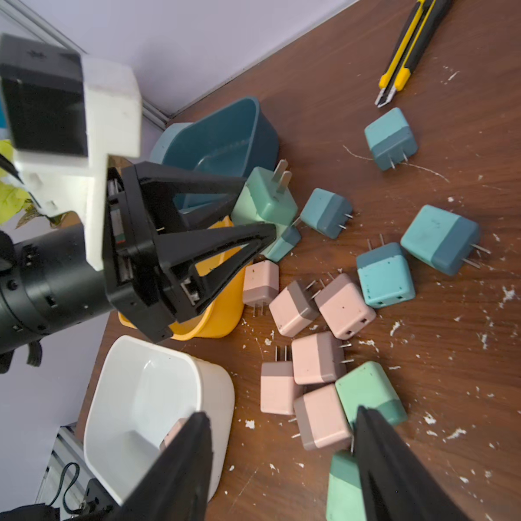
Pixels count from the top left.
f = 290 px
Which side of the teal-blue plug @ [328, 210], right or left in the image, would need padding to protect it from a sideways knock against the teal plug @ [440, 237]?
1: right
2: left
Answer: 1: right
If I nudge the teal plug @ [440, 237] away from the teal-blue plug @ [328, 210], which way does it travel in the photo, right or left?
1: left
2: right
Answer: 2: right
